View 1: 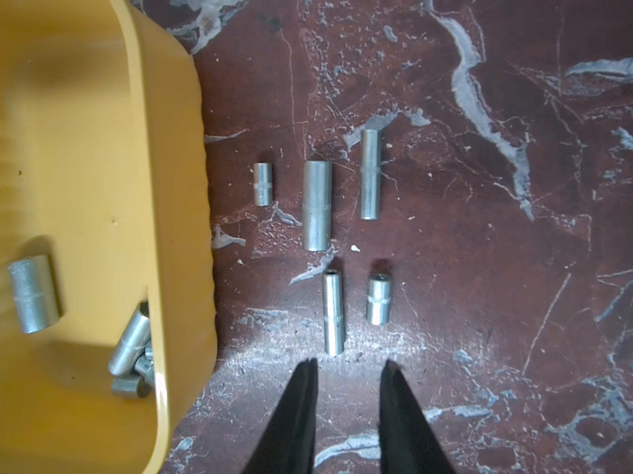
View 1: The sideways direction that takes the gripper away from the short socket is right.
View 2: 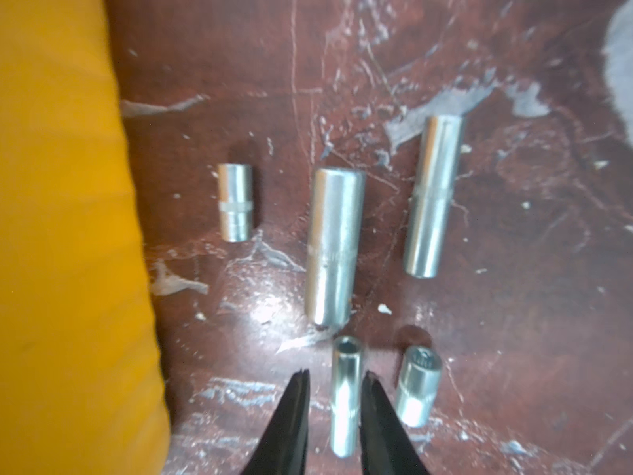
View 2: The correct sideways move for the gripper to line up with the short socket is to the right.
